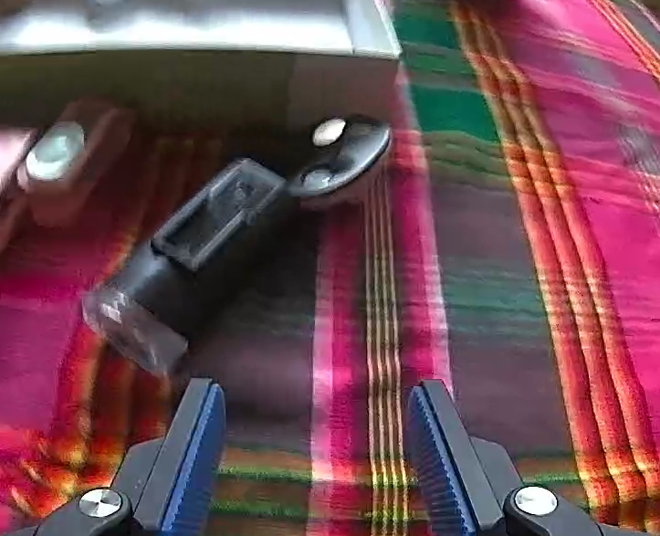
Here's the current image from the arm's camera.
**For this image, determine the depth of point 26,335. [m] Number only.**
0.140

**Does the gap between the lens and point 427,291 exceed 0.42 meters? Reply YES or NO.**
NO.

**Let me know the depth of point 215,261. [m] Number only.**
0.145

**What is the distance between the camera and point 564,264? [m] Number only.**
0.188

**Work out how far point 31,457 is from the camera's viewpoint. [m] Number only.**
0.120

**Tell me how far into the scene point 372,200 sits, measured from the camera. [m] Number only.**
0.193

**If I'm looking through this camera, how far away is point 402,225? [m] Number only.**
0.187

